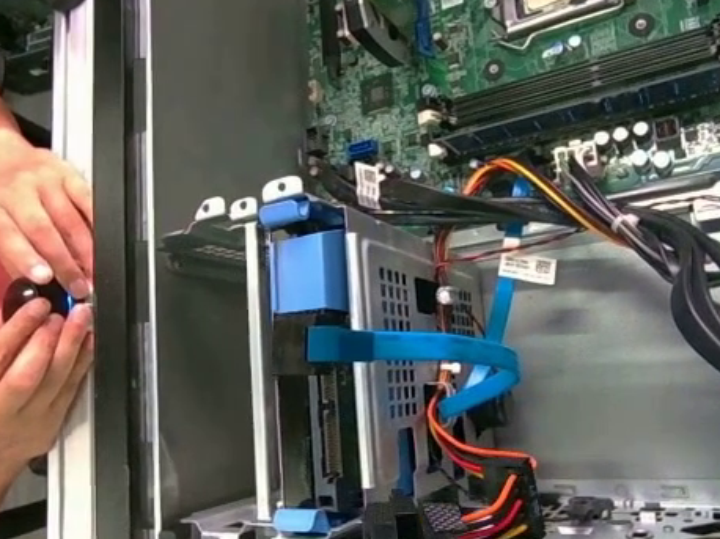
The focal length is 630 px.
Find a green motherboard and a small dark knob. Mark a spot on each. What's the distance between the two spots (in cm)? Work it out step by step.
Green motherboard: at (552, 32), depth ≈ 32.9 cm
Small dark knob: at (24, 291), depth ≈ 47.4 cm
Gap across the image ≈ 38.7 cm
Depth gap = 47.4 − 32.9 = 14.5 cm
Distance = √(gap across the image² + depth gap²) = √(38.7² + 14.5²) = 41.3 cm
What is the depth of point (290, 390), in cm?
22.2
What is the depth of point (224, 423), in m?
0.29
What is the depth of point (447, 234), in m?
0.29
